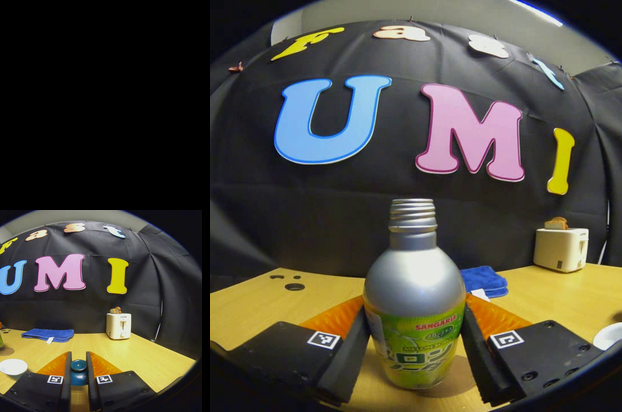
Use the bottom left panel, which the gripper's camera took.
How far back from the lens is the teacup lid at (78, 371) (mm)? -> 86 mm
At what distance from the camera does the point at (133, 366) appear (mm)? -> 234 mm
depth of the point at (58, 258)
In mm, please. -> 500 mm
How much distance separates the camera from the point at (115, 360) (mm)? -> 279 mm
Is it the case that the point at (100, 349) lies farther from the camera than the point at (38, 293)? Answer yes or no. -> no
